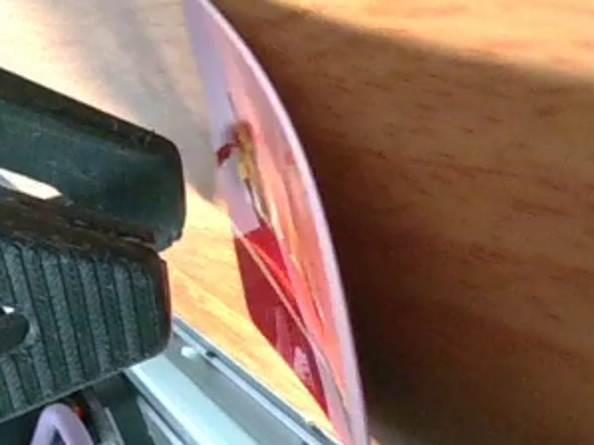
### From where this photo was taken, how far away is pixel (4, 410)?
9.6 cm

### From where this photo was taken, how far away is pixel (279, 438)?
17.3 cm

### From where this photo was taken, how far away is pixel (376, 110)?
7.1 cm

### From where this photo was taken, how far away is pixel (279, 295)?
10.2 cm

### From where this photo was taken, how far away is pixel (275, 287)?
10.3 cm

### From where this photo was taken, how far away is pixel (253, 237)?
10.5 cm

